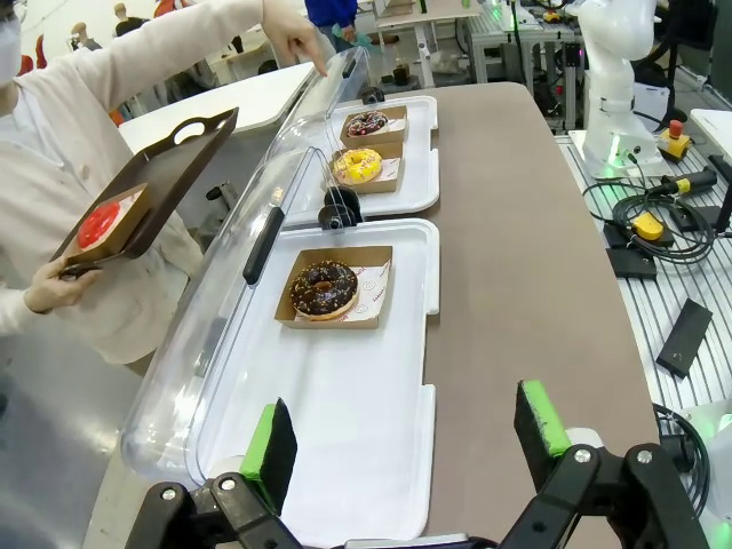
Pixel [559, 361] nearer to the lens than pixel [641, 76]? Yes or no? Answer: yes
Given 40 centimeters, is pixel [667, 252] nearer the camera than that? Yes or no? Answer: no
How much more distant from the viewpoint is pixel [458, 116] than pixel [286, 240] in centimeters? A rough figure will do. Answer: I'd say 23 centimeters.
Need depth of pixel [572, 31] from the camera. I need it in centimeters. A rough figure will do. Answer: I'd estimate 181 centimeters.
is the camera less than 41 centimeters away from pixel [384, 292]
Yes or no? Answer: no
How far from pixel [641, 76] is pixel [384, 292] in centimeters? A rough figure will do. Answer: Estimated: 232 centimeters.
